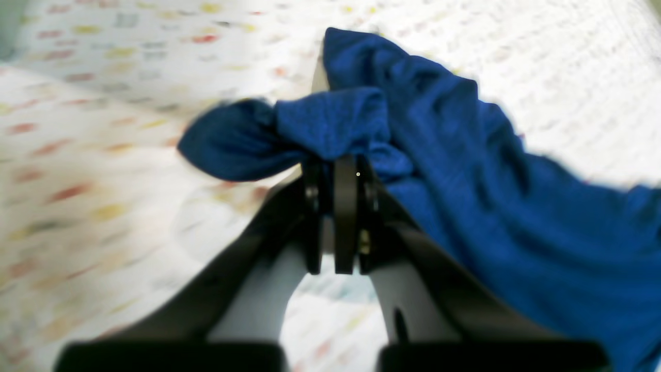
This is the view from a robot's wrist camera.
**Question:** Range to the spot at [352, 37]?
**Answer:** roughly 10.2 inches

**Question:** Can you estimate how far the spot at [346, 20] is from the spot at [121, 229]?
**Answer:** roughly 10.5 inches

**Question:** is the camera less than 18 inches away from the spot at [346, 20]
Write 1 for yes and 0 for no.
**Answer:** 1

